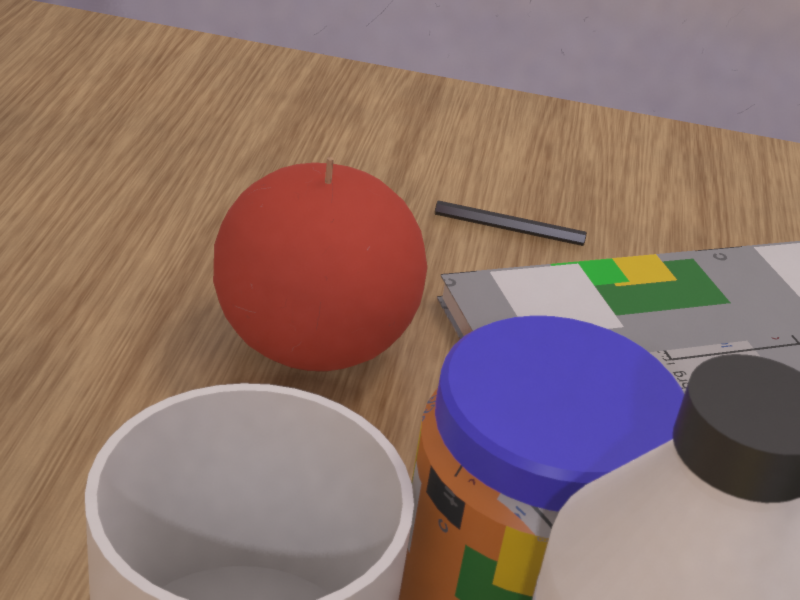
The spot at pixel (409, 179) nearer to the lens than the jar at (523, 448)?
No
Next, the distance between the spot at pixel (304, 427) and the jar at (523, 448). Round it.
~8 centimeters
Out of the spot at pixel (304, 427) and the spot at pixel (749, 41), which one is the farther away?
The spot at pixel (749, 41)
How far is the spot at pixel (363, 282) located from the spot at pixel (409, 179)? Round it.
~18 centimeters
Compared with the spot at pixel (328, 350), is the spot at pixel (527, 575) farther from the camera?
No
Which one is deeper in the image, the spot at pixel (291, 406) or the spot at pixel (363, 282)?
The spot at pixel (363, 282)
